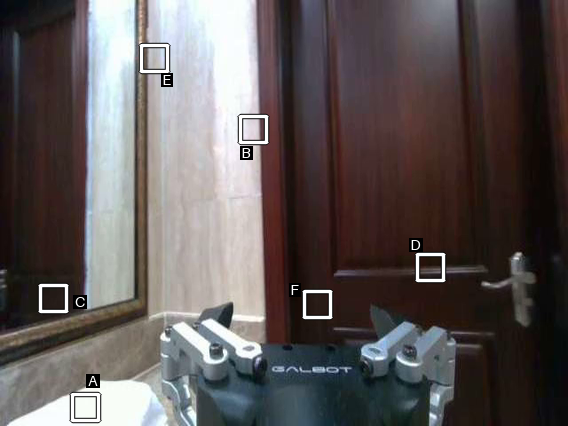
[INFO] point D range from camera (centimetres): 83.8
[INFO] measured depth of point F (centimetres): 92.7
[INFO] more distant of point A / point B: point B
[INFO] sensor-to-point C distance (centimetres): 117.2
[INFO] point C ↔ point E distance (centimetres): 84.0
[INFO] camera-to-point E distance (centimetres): 104.0
